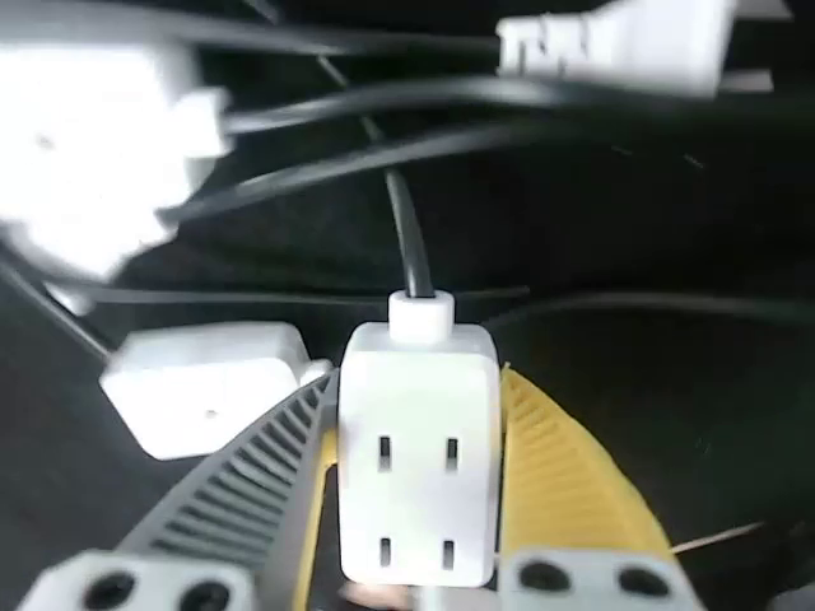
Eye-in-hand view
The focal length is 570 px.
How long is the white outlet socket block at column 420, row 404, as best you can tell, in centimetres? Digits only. 5.8
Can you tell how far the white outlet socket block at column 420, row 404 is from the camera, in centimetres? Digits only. 11.3
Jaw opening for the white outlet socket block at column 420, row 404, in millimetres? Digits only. 32
